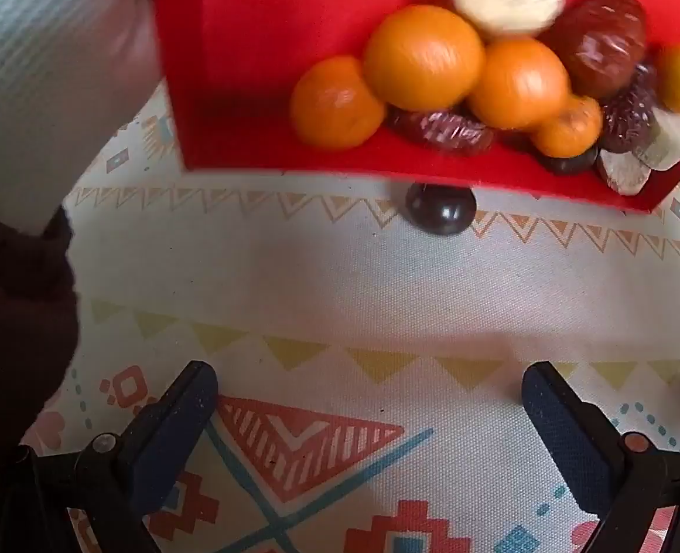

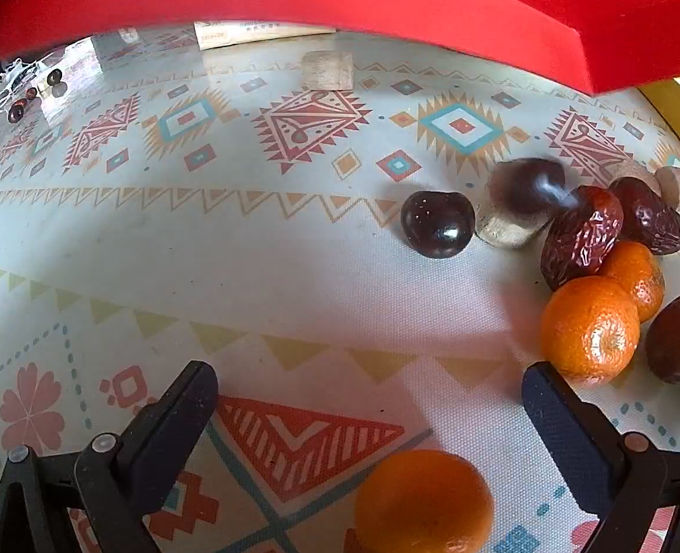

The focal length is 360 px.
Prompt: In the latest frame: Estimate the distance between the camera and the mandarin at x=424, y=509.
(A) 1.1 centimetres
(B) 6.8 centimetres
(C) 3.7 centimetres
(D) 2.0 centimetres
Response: (B) 6.8 centimetres

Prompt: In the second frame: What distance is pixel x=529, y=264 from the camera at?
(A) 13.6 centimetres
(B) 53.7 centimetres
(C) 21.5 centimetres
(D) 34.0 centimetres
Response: (A) 13.6 centimetres

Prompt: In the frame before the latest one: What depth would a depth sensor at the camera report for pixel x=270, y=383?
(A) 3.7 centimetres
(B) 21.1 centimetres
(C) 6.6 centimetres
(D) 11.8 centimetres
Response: (D) 11.8 centimetres

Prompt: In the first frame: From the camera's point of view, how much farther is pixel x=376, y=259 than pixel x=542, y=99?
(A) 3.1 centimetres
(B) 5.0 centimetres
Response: (B) 5.0 centimetres

